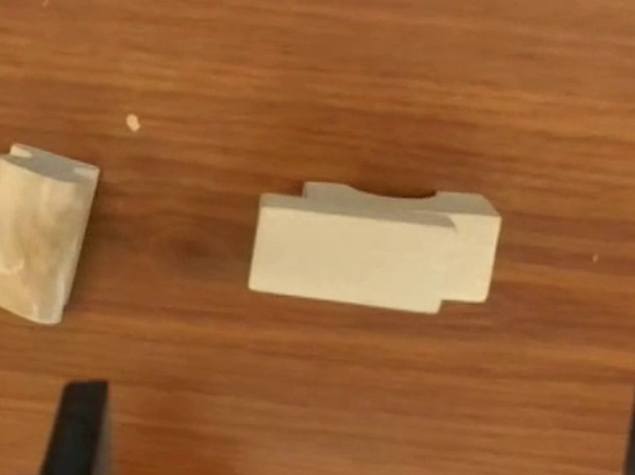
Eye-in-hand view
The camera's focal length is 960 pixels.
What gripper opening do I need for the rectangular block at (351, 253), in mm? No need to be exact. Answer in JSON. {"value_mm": 31}
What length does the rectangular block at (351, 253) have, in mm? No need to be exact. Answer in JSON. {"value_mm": 59}
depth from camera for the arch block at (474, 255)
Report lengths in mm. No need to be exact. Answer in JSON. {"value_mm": 306}
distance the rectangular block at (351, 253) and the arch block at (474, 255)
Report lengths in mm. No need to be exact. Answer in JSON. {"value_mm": 41}
